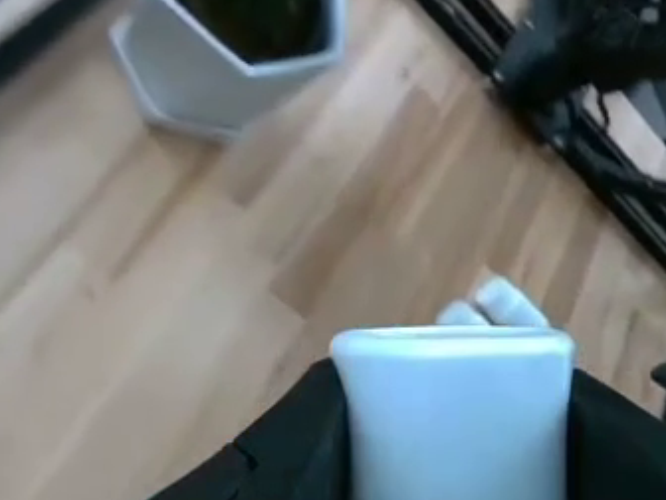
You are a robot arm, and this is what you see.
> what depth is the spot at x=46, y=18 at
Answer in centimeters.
49.7 cm
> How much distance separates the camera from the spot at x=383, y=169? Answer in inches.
24.7 in
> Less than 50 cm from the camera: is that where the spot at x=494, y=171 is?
no
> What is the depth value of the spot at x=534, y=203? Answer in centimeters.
72.5 cm
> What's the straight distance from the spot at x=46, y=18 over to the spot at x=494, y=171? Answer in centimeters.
44.5 cm
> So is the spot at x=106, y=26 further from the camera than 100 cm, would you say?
no
